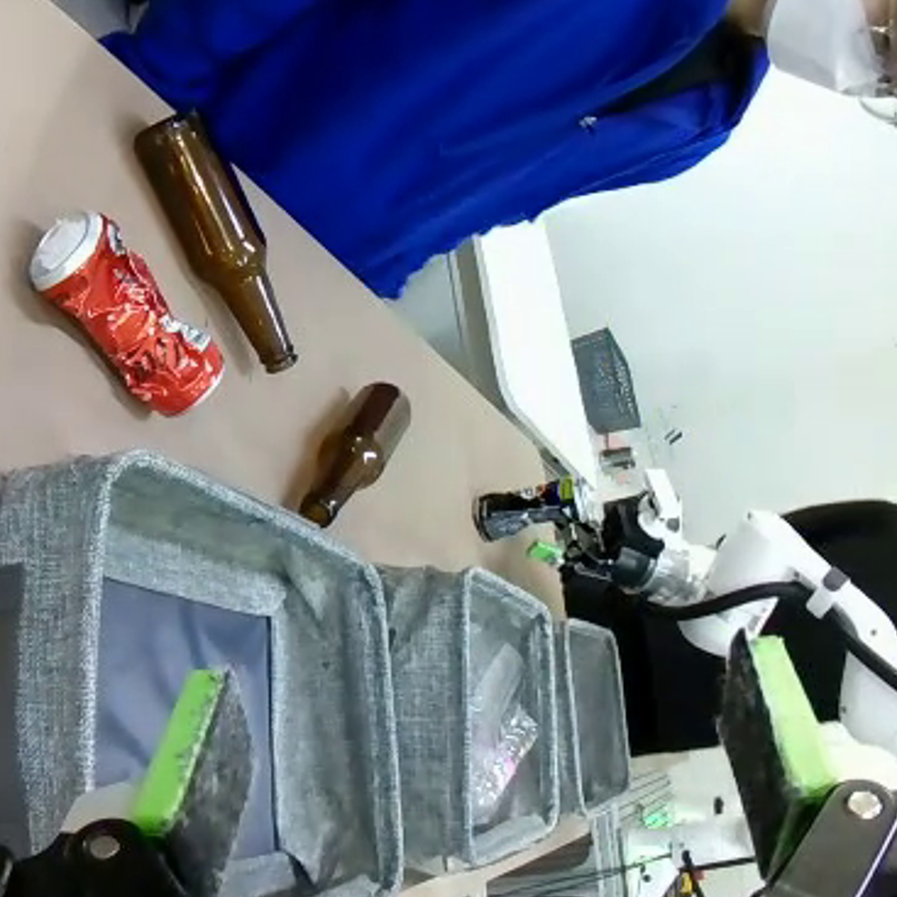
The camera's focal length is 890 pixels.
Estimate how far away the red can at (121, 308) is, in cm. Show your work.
Real span ≈ 12.9 cm
Opposite edges: (49, 227), (202, 399)
Apparent span = sqrt((202 - 49)^2 + (399 - 227)^2) = 230 px
Depth = focal length * real span / apparent span = 890 * 12.9 / 230 = 49.9 cm
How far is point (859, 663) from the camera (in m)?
0.868
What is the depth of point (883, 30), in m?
0.603
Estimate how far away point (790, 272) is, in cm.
303.6
